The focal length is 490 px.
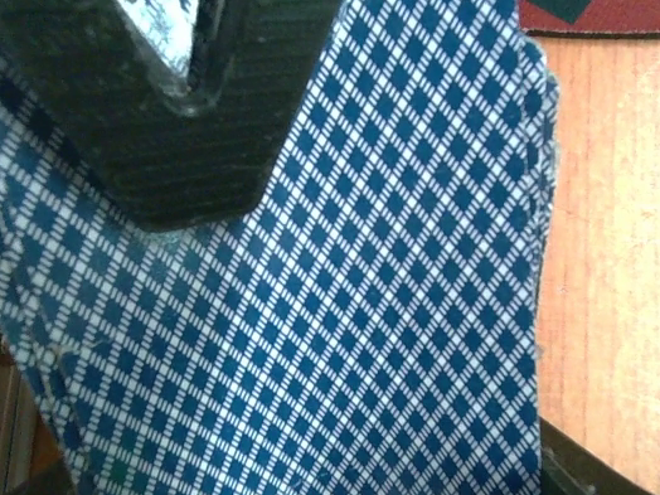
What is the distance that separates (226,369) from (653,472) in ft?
0.307

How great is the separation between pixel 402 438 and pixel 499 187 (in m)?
0.036

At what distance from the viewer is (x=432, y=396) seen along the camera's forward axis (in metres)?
0.065

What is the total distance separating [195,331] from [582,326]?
3.35 inches

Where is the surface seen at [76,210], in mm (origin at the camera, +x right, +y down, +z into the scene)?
(-28, -4, 54)

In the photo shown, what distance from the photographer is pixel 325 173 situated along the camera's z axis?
6.1 centimetres

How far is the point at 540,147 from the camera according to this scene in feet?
0.202

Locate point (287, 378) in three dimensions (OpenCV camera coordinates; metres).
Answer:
(-0.006, 0.017, 0.064)

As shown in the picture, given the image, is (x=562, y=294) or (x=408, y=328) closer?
(x=408, y=328)

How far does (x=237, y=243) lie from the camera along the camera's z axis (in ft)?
0.198

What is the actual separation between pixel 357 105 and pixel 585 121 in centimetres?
7.9

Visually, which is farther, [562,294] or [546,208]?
[562,294]

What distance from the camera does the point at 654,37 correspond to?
116 mm

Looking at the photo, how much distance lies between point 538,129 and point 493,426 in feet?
0.127

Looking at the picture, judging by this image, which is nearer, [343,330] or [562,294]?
[343,330]

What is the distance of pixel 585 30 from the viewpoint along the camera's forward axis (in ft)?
0.376

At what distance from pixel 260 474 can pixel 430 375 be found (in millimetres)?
26

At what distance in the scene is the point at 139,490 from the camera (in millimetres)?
60

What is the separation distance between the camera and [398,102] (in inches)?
2.37

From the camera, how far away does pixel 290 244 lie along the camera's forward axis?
0.202 ft

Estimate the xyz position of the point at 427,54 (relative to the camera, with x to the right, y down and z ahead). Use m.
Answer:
(0.012, -0.023, 0.059)
